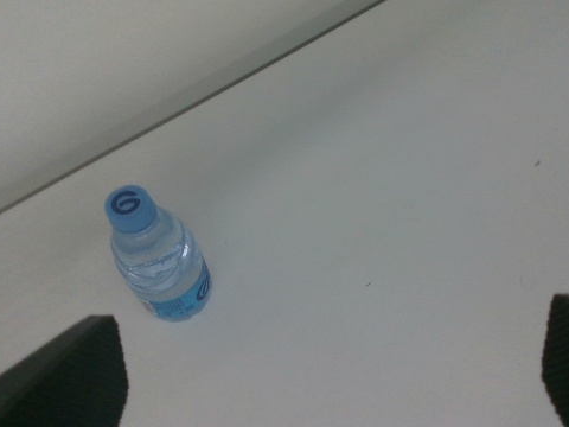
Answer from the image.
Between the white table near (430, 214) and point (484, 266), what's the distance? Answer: 74 mm
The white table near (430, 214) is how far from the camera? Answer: Its depth is about 540 mm.
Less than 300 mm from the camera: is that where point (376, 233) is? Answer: nope
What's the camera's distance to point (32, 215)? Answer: It's about 582 mm away.
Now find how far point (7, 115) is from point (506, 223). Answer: Roughly 523 mm in a straight line.
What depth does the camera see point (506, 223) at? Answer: Close to 525 mm.
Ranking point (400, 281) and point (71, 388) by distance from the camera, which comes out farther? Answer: Farther: point (400, 281)
